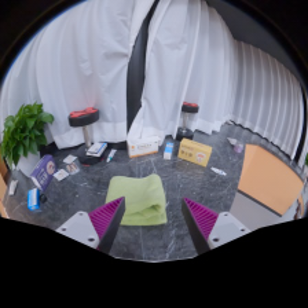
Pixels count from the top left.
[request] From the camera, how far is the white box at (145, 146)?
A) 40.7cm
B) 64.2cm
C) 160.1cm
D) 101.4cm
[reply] B
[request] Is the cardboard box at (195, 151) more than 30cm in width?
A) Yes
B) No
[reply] B
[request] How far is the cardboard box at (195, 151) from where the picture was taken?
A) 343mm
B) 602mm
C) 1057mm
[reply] B
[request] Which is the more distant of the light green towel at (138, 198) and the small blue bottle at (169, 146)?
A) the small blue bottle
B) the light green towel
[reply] A
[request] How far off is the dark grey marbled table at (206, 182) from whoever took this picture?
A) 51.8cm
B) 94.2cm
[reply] A
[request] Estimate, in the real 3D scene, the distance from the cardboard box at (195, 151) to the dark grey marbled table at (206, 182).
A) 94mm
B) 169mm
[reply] B
